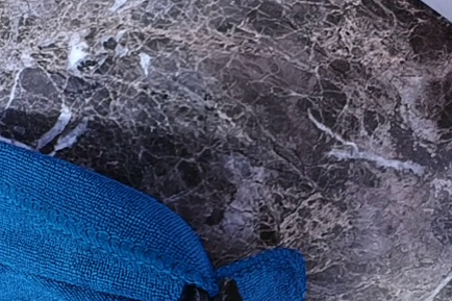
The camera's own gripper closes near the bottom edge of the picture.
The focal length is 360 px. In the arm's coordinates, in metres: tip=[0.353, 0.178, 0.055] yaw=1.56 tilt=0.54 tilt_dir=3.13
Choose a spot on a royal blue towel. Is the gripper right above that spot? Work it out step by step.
Royal blue towel: pixel (24, 257)
Going straight down, the gripper lands at: (209, 251)
Gap right in the image: about -0.069 m
Gap up in the image: about 0.001 m
Image right, in the arm's axes = (cos(yaw), sin(yaw)) = (cos(1.56), sin(1.56)) = (0.011, 1.000)
Image up, in the arm's axes = (-sin(yaw), cos(yaw)) = (-1.000, 0.011)
Move = gap right * image right + gap up * image up = -0.069 * (0.011, 1.000) + 0.001 * (-1.000, 0.011) = (-0.002, -0.069) m
Goal = tip + move = (0.353, 0.178) + (-0.002, -0.069) = (0.351, 0.109) m
Length of the move = sqrt((-0.002)^2 + (-0.069)^2) = 0.069 m
Lined up (within 0.02 m)? 0.069 >= 0.02, so no
